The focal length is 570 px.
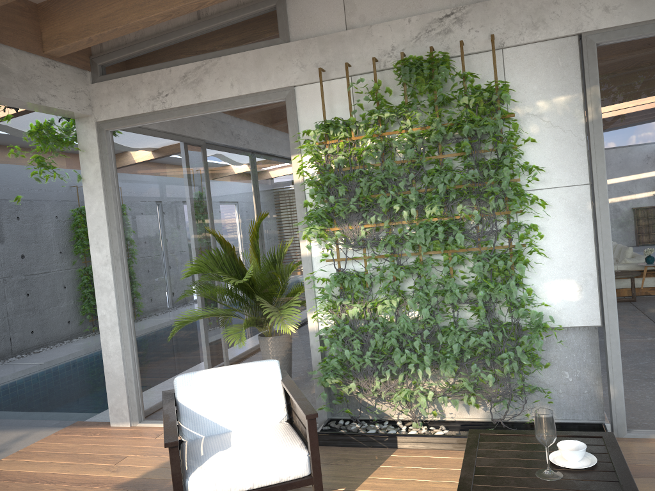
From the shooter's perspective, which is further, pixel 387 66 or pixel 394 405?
pixel 394 405

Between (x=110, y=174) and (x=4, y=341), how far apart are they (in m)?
5.42

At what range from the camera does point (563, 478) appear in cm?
244

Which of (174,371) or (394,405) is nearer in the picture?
(394,405)

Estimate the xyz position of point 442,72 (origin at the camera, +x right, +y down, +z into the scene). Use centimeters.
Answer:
(75, -112, 368)

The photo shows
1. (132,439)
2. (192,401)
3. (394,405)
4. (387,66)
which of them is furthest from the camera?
(132,439)

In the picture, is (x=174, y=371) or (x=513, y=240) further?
(x=174, y=371)

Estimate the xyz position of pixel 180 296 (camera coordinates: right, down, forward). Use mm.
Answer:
(-1237, 432, 4761)

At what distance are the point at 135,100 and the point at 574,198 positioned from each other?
3.47 metres

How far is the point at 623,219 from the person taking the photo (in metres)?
3.68

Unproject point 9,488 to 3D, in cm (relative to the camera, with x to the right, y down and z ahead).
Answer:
(-219, 167, 390)

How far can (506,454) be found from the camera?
8.96 ft

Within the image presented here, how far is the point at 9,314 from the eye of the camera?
8.88m

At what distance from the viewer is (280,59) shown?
4278 mm

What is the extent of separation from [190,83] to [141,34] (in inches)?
26.1

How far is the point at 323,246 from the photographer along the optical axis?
14.1 ft

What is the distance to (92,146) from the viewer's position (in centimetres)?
486

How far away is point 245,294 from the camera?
15.0 feet

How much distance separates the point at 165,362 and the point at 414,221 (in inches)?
97.6

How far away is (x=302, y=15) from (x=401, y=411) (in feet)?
9.84

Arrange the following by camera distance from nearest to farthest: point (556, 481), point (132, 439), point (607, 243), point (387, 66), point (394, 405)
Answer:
point (556, 481), point (607, 243), point (387, 66), point (394, 405), point (132, 439)

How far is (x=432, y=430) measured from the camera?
13.2ft

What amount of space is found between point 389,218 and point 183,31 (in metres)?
2.27
